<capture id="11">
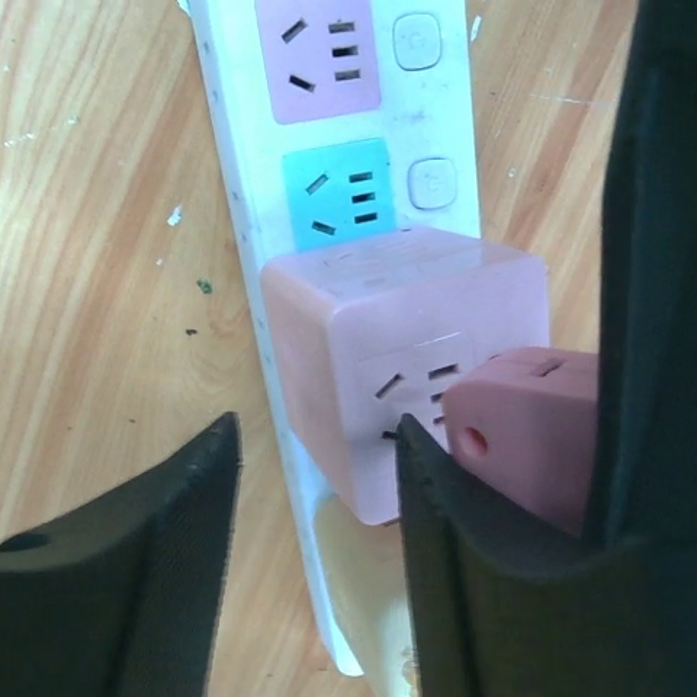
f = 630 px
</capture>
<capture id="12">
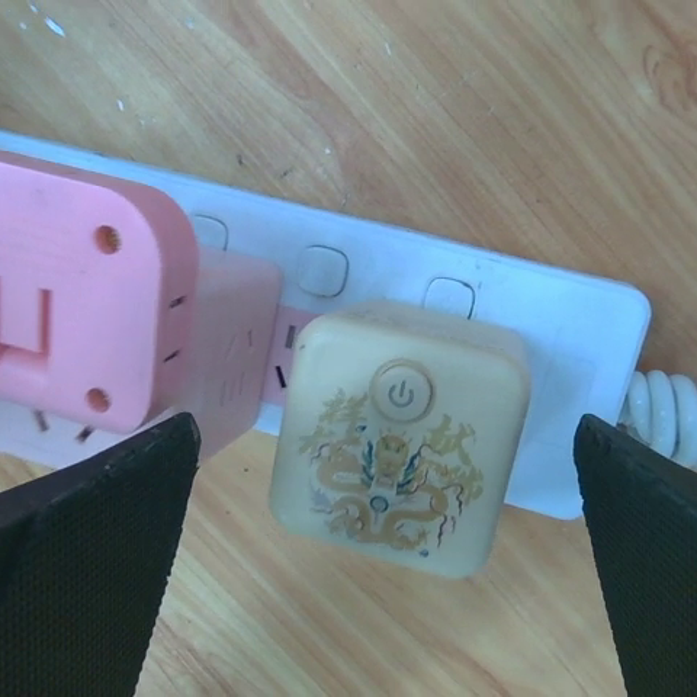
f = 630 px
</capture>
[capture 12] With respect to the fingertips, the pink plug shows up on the left side of the frame.
